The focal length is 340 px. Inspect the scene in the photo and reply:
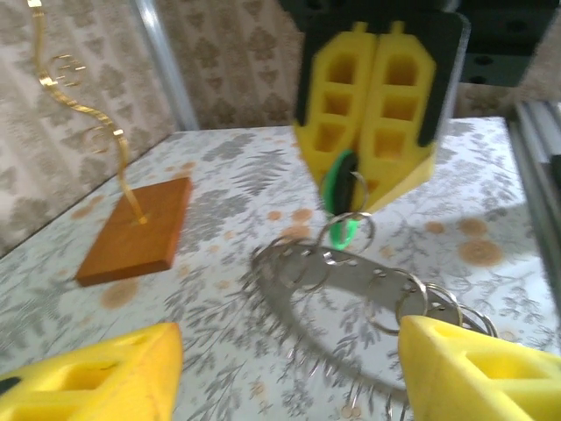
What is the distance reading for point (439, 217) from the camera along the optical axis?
39.8 cm

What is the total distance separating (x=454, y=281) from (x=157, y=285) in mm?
321

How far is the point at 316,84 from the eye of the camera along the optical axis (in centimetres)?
12.2

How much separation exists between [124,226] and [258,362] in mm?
306

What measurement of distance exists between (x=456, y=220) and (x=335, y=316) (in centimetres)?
18.7

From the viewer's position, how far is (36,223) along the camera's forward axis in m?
0.581

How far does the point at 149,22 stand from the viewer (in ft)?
2.435

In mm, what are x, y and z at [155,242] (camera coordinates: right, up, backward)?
(-167, -41, -445)

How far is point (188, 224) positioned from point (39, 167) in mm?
311

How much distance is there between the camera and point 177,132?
854 millimetres

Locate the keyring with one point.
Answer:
(351,274)

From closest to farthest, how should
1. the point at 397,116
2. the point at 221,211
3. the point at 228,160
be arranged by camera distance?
the point at 397,116 < the point at 221,211 < the point at 228,160

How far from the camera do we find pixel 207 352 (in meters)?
0.312

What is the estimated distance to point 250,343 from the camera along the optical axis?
0.311 meters

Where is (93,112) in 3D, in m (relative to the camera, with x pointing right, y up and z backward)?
(-0.232, 0.120, -0.413)

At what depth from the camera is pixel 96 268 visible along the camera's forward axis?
42.3cm

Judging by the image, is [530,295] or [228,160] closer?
[530,295]

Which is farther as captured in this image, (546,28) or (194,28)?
(194,28)
